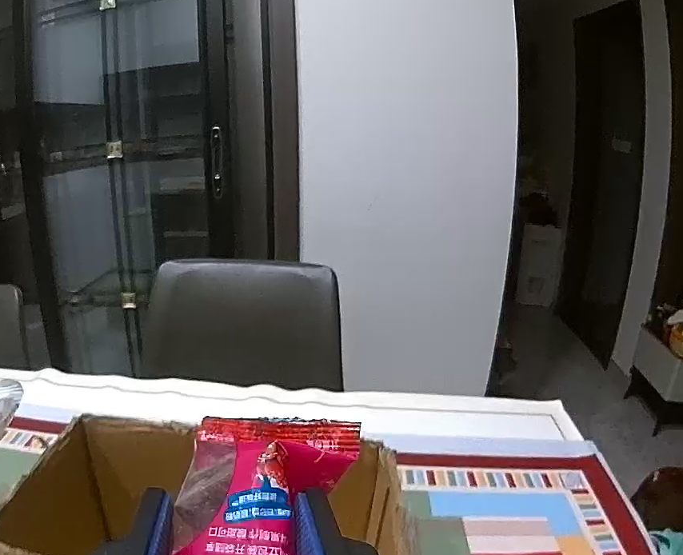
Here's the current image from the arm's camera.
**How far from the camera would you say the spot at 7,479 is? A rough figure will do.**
Approximately 43 centimetres.

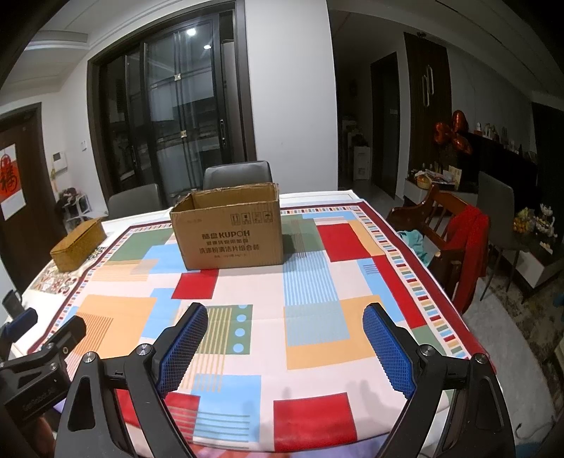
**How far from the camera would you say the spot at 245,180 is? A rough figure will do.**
Approximately 109 centimetres.

